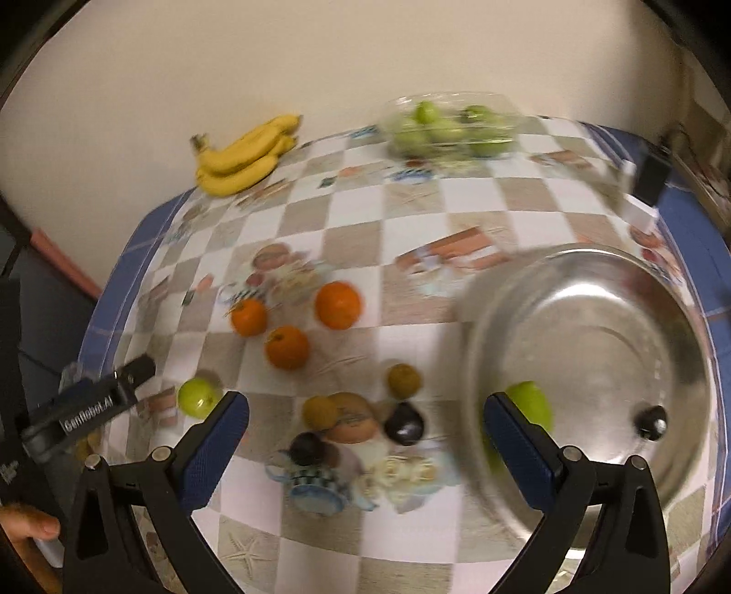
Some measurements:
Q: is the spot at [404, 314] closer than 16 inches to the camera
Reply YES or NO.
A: YES
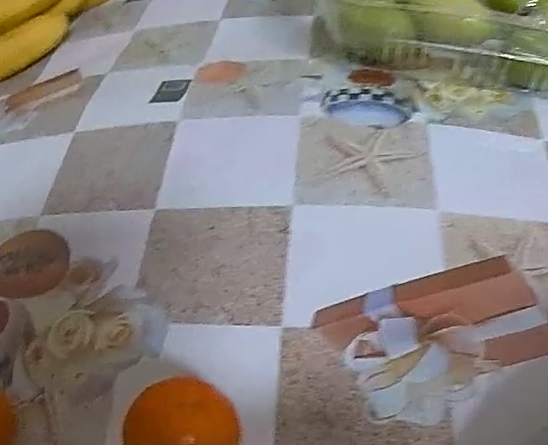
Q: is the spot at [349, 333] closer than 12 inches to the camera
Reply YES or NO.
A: YES
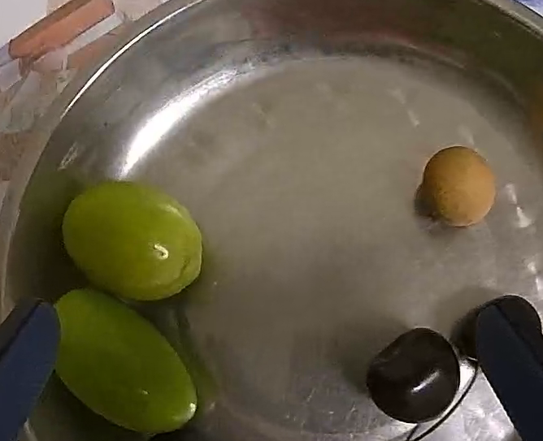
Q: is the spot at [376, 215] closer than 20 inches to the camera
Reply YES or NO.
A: YES
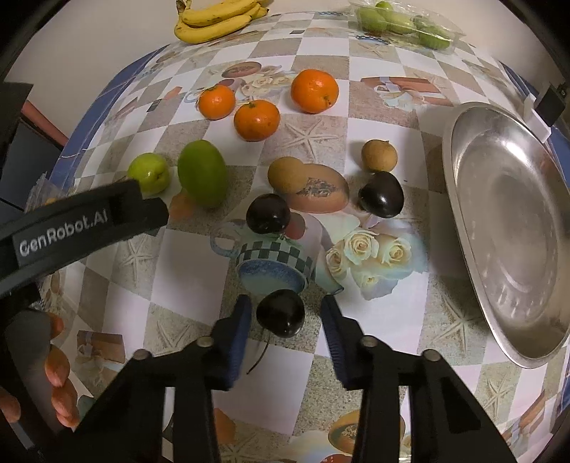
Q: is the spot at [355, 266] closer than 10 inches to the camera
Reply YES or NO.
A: YES
